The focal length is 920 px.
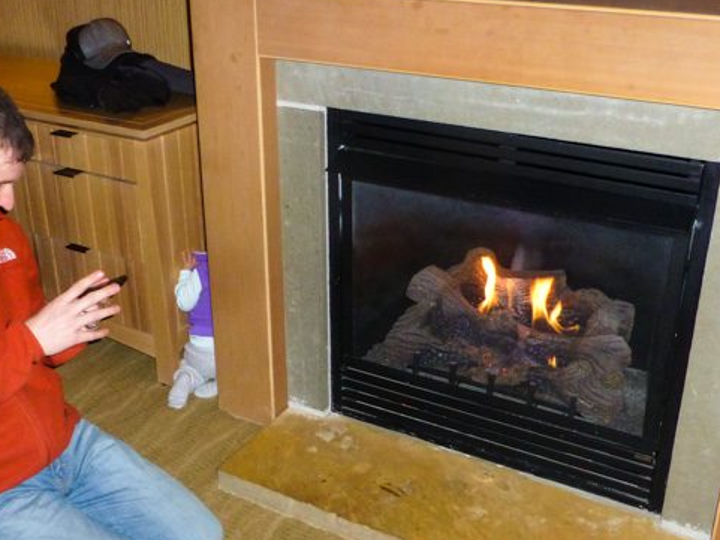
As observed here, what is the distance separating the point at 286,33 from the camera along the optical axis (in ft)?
6.51

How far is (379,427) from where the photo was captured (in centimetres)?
237

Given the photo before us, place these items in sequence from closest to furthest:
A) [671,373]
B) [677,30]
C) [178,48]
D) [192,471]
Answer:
1. [677,30]
2. [671,373]
3. [192,471]
4. [178,48]

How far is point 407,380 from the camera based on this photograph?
2.28 meters

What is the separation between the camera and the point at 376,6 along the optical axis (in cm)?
186

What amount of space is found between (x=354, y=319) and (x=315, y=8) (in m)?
0.77

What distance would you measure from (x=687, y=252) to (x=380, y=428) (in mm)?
911

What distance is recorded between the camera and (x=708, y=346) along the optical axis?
1846 mm

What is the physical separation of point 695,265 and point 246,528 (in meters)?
1.12

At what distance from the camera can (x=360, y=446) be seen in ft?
7.52

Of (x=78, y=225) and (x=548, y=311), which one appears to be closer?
(x=548, y=311)

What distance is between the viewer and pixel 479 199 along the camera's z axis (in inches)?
77.8

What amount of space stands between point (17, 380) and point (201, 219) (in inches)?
46.5

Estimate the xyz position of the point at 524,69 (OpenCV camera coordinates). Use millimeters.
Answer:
(305, -373, 1750)

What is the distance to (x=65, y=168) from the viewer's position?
2.53 metres

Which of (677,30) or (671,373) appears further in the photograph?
(671,373)

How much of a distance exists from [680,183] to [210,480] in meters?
1.28

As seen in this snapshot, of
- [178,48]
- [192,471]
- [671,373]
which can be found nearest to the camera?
[671,373]

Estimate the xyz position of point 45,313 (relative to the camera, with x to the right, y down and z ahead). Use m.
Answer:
(-0.54, 0.07, 1.54)

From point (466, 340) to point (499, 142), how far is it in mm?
562

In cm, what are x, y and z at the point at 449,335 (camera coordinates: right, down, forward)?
(22, 16, 229)

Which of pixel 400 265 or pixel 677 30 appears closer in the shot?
pixel 677 30

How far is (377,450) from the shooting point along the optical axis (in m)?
2.27
